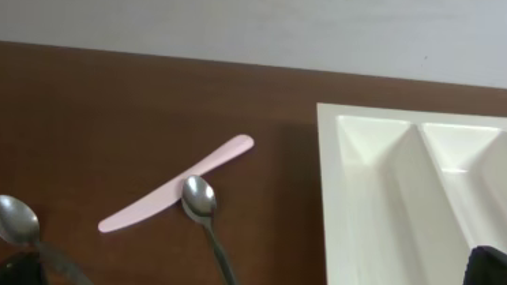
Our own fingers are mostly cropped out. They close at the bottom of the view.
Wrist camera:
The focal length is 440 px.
**the depth at the pink knife?
a. 73.7 centimetres
b. 18.0 centimetres
c. 36.4 centimetres**
c

**Determine whether the spoon at pixel (x=198, y=195) is within 55 centimetres of the end-effector fingertips.
a. No
b. Yes**
b

**In which direction and by how much should the end effector translate sideways to align with the pink knife?
a. left by 8.5 centimetres
b. right by 8.5 centimetres**
a

